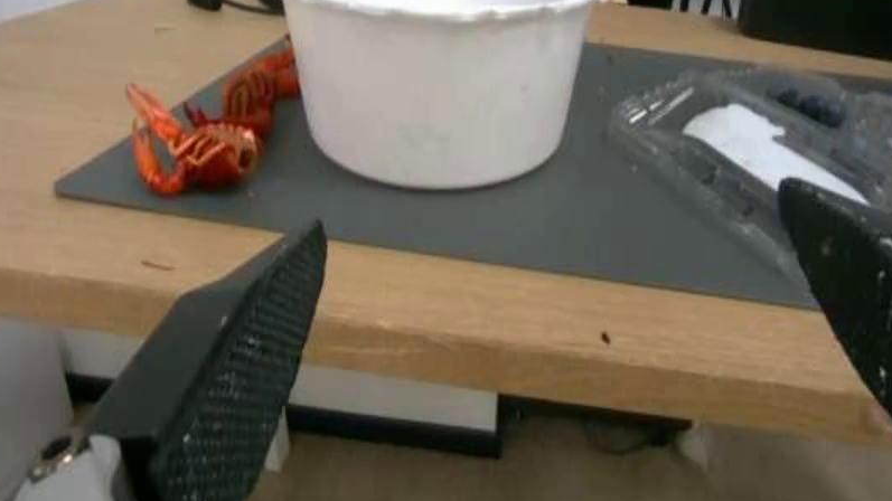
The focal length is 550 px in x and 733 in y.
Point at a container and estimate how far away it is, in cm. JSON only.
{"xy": [438, 45], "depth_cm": 29.1}
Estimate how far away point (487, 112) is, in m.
0.319
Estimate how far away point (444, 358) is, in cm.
24.6
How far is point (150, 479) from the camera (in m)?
0.064
